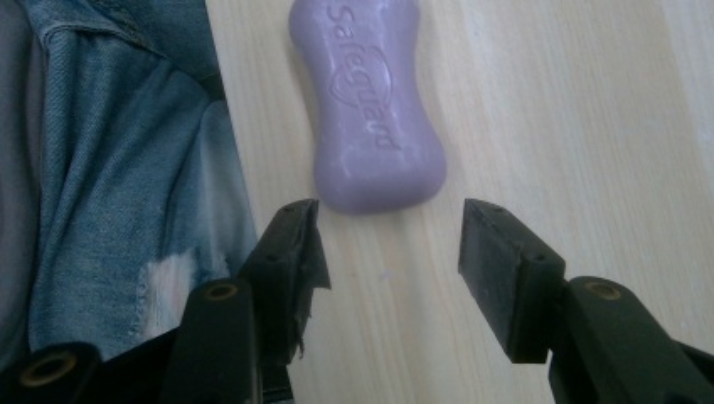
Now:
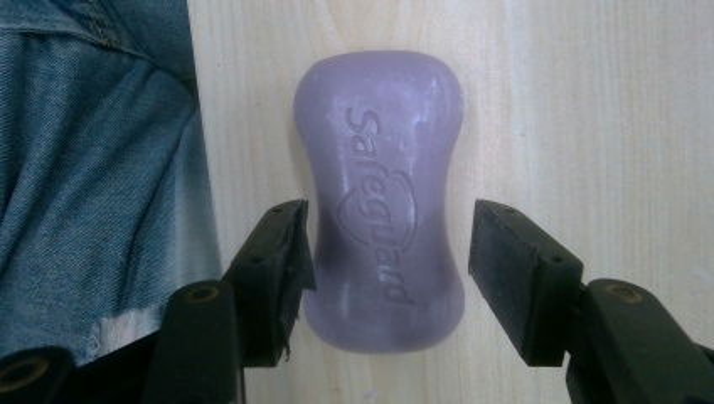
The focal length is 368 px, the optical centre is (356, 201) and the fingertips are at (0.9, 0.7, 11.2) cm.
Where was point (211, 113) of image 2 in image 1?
[226, 58]
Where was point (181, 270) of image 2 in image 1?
[211, 214]
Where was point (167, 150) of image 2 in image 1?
[191, 130]
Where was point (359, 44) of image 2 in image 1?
out of view
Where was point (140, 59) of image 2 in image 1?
[163, 59]
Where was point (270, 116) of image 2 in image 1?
[272, 52]
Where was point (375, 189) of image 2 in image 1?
[356, 63]
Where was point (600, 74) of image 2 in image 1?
out of view
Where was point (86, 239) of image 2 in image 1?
[130, 200]
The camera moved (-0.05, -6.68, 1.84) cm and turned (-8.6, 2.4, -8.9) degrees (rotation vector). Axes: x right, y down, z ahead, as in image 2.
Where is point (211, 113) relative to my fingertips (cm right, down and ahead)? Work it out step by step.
Same point in image 1: (226, 58)
Lens distortion: small
Without the rotation = (226, 58) rotated by (8.6, -2.4, 8.9) degrees = (228, -35)
Disparity in y = -35 - 113 = -148 px
Pixels from centre = -35 - 201 = -236 px
Depth = (focal length * move down - pixels from centre * move ahead) / disparity = (368 * (-6.68) - (-236) * 1.84) / (-148) = (-2458.24 - (-434.24)) / (-148) = -2024 / (-148) = 13.7 cm
Right of the camera = (x - centre x) * depth / focal length = (211 - 356) * 13.7 / 368 = -5.4 cm
Down from the camera = (y - centre y) * depth / focal length = (113 - 201) * 13.7 / 368 = -3.3 cm
Offset = (right, down, depth) - fingertips = (-5.4, -3.3, 13.7) - (0.9, 0.7, 11.2) = (-6.3, -4.0, 2.5) cm
Between the fingers? no
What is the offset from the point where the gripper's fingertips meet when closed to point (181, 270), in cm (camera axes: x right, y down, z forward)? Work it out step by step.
Same point in image 1: (211, 214)
Lens distortion: small
Without the rotation = (211, 214) rotated by (8.6, -2.4, 8.9) degrees = (195, 134)
Disparity in y = 134 - 270 = -136 px
Pixels from centre = 134 - 201 = -67 px
Depth = (focal length * move down - pixels from centre * move ahead) / disparity = (368 * (-6.68) - (-67) * 1.84) / (-136) = (-2458.24 - (-123.28)) / (-136) = -2334.96 / (-136) = 17.2 cm
Right of the camera = (x - centre x) * depth / focal length = (181 - 356) * 17.2 / 368 = -8.2 cm
Down from the camera = (y - centre y) * depth / focal length = (270 - 201) * 17.2 / 368 = 3.2 cm
Offset = (right, down, depth) - fingertips = (-8.2, 3.2, 17.2) - (0.9, 0.7, 11.2) = (-9.1, 2.5, 6.0) cm
Between the fingers? no
